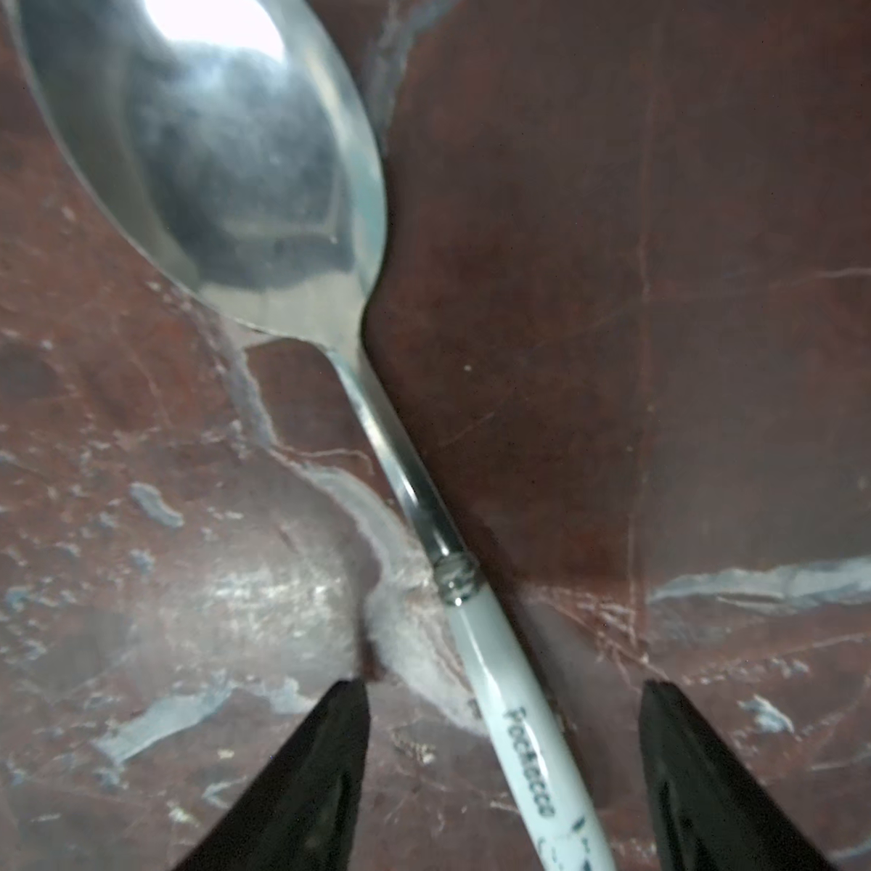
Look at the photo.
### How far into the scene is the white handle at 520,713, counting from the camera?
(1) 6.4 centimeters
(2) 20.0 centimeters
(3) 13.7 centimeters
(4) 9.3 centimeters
(4)

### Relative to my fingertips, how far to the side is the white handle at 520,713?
0.3 centimeters to the right

